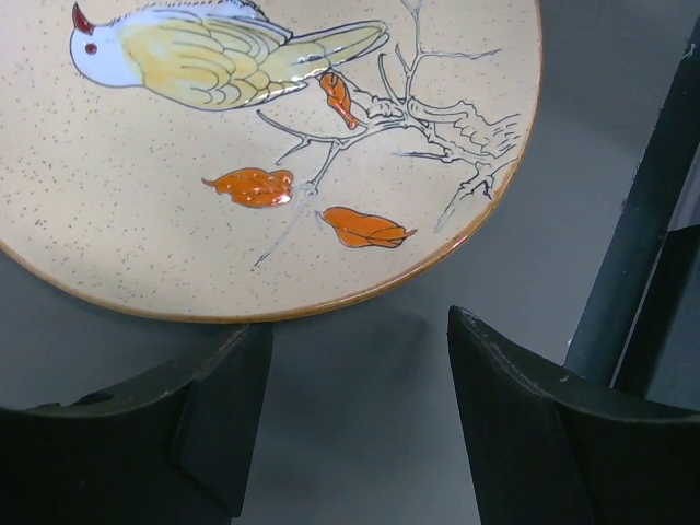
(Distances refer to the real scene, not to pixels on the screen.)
(1) Could you work out the distance between the point at 492,360 and the point at 527,188? Tell me briefly.
Solution: roughly 4.1 inches
(2) Could you work out the distance between the point at 313,18 and the point at 256,492? Tell me briefly.
Solution: roughly 6.6 inches
(3) Could you work out the distance between the point at 424,255 and the point at 126,337? Tell me briefly.
Solution: roughly 4.1 inches
(4) So which is further, the point at 527,188 or the point at 256,492? Tell me briefly.
Solution: That would be the point at 527,188.
(5) Depth estimate for the point at 492,360, please. Tell me briefly.
Solution: Around 3.9 inches.
(6) Give me the depth of the point at 126,337. Tell me briefly.
Solution: 5.7 inches.
(7) For this image, is the point at 179,191 less than 3 inches away from the camera? (yes/no)
Solution: no
(8) What distance is the point at 313,18 from the camera at? Tell me briefly.
Solution: The camera is 5.9 inches from the point at 313,18.
